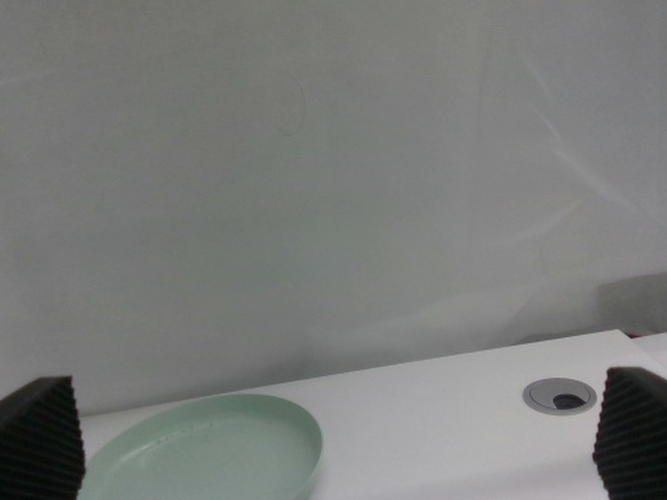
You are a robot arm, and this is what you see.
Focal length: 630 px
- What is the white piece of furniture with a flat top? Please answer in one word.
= Table
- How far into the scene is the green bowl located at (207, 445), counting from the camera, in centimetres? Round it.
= 51
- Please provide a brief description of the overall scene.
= A white table stands in front of a plain, pale grey backdrop. A shallow, pale green dish rests on the table at the left, and a round grey fitting with an opening is set into the surface at the right. Dark, ridged gripper fingers are visible at both lower edges of the view.
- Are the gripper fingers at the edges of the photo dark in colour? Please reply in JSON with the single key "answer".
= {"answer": "yes"}
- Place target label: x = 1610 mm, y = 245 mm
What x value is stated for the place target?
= The stated x value for the place target is 1610 mm.
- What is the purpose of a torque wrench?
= A torque wrench is used to tighten a fastener to a specified torque.
